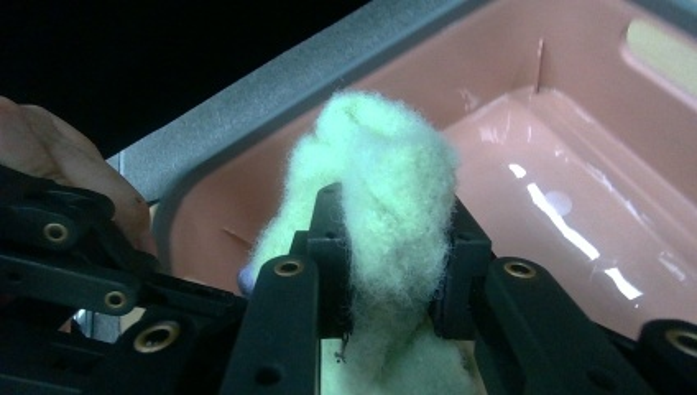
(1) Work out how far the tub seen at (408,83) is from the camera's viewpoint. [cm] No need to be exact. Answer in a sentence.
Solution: It's 21 centimetres away.
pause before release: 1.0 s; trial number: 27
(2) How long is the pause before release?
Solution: The pause before release is 1.0 s.
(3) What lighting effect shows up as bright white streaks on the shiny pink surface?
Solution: The white streaks are glare from light reflecting off the shiny surface.
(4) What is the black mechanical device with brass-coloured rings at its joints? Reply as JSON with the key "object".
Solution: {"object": "robot gripper"}
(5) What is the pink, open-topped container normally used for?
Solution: Holding or storing things
